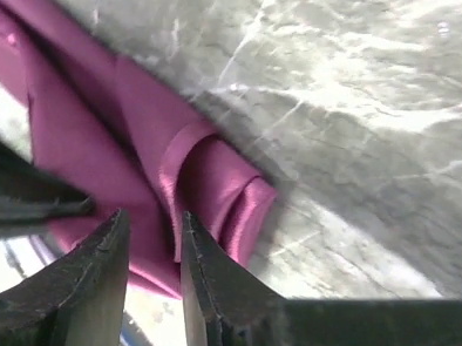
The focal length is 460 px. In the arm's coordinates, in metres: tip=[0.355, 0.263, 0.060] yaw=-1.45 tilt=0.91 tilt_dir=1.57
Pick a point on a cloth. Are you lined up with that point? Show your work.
Cloth: pixel (111, 130)
Going straight down, the gripper lands at: (227, 178)
Gap right in the picture ≈ -0.076 m
Gap up in the picture ≈ -0.026 m (as if seen from straight overhead; perspective puts the point's pixel above the landing spot)
Picture right, in the arm's axes = (cos(yaw), sin(yaw)) = (cos(-1.45), sin(-1.45)) = (0.121, -0.993)
Picture up, in the arm's axes = (-sin(yaw), cos(yaw)) = (0.993, 0.121)
Move = gap right * picture right + gap up * picture up = -0.076 * (0.121, -0.993) + (-0.026) * (0.993, 0.121) = (-0.035, 0.072) m
New position = tip + move = (0.355, 0.263) + (-0.035, 0.072) = (0.320, 0.335) m
Distance to move = sqrt((-0.035)^2 + 0.072^2) = 0.080 m
Lined up (within 0.02 m)? 0.080 >= 0.02, so no
